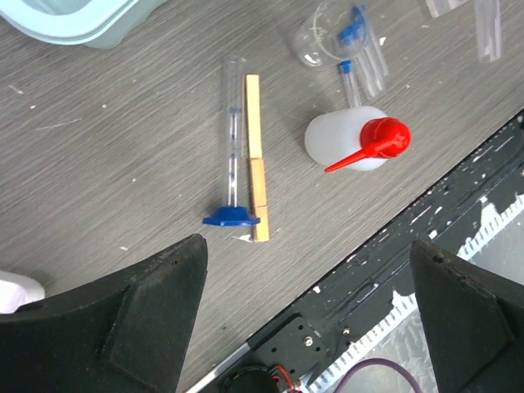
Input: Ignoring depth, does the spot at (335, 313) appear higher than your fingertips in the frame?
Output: No.
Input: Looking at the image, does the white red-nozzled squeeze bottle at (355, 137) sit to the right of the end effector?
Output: Yes.
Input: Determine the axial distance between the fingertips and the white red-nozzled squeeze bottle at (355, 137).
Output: About 15.3 cm.
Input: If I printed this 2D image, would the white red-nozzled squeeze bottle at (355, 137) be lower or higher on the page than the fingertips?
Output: Higher.
